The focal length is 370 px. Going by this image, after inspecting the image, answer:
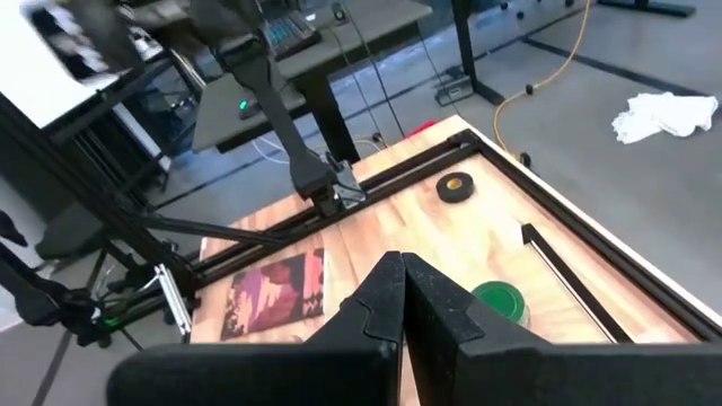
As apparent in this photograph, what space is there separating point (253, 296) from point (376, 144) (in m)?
1.895

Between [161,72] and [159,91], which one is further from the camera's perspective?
[159,91]

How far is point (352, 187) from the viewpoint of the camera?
86.5 cm

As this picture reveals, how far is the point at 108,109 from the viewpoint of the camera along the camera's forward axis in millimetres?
2614

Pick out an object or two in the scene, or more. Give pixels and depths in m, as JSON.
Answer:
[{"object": "black tape roll", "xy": [457, 187], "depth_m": 0.759}]

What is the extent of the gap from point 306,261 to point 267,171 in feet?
7.004

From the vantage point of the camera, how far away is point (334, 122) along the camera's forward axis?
1.125 m

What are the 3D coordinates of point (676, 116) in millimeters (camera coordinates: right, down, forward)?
(1450, -416, 1705)

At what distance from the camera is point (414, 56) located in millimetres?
3444

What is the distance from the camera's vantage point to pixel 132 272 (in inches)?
77.03

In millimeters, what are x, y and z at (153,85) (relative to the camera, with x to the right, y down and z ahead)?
(-1814, -1011, 3059)

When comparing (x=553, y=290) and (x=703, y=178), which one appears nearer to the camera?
(x=553, y=290)

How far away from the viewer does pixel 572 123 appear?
6.593 feet

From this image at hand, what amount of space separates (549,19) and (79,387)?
158.95 inches

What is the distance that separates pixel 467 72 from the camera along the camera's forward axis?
8.681 ft

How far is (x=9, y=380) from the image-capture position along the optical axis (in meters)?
1.945

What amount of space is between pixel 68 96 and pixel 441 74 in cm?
271.4

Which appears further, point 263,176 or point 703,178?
point 263,176
